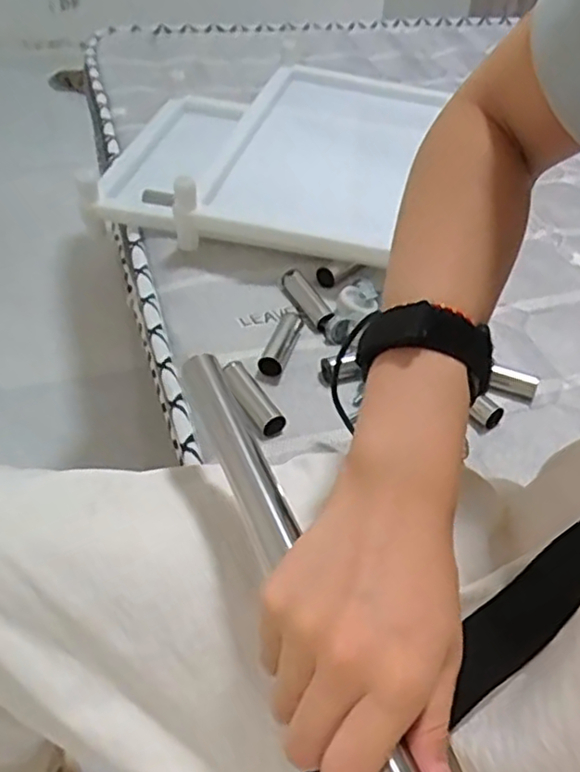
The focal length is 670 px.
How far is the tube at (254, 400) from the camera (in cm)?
56.0
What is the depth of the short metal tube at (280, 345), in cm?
62.2
